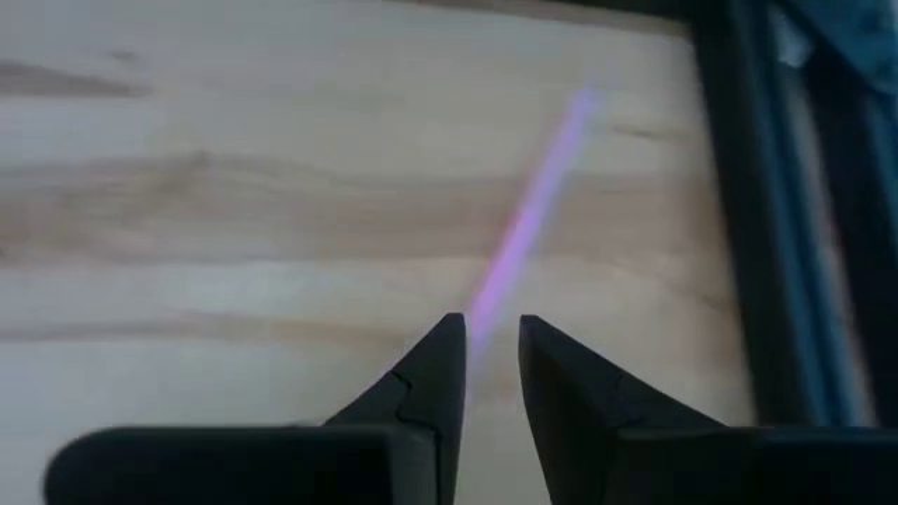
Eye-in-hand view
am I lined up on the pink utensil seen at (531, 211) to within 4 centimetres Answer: yes
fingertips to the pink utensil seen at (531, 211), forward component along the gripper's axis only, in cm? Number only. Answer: 4.5
